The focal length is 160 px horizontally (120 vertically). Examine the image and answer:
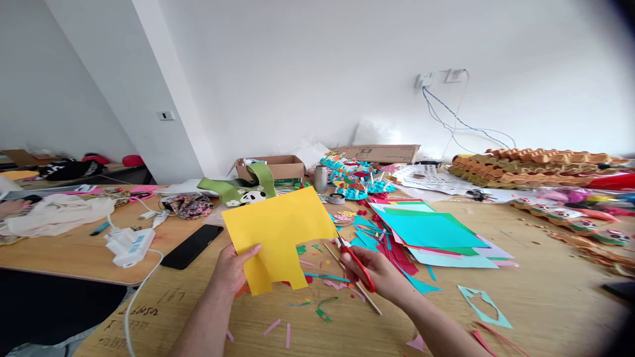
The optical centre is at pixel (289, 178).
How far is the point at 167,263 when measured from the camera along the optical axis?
0.400 meters

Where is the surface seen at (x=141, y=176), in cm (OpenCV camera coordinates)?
(-147.3, -2.2, 154.3)

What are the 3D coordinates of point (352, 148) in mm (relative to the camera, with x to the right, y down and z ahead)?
(418, -261, 1039)

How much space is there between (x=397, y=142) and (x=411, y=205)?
564mm

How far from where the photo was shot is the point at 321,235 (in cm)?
30.2

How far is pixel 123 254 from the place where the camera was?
413mm

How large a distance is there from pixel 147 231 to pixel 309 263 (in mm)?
533

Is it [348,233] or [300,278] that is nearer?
[300,278]

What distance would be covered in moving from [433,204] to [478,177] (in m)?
0.409

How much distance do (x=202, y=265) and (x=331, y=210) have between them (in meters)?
0.449

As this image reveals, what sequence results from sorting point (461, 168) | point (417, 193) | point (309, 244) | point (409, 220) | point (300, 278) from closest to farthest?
1. point (300, 278)
2. point (309, 244)
3. point (409, 220)
4. point (417, 193)
5. point (461, 168)

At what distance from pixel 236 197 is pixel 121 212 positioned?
534mm

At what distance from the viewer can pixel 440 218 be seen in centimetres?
52.3

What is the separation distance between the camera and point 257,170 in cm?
51.7

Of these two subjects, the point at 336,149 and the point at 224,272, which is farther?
the point at 336,149

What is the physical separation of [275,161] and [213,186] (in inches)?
18.08

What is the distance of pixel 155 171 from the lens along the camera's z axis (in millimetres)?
1486

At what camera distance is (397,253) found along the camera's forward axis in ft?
1.320

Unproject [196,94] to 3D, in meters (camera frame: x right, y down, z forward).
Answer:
(-0.646, -0.769, 1.077)

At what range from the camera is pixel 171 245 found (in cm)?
46.9

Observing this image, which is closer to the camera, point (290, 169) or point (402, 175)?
point (290, 169)

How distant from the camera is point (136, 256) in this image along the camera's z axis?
422 mm

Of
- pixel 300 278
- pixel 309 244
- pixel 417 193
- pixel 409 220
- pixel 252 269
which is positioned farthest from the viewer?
pixel 417 193
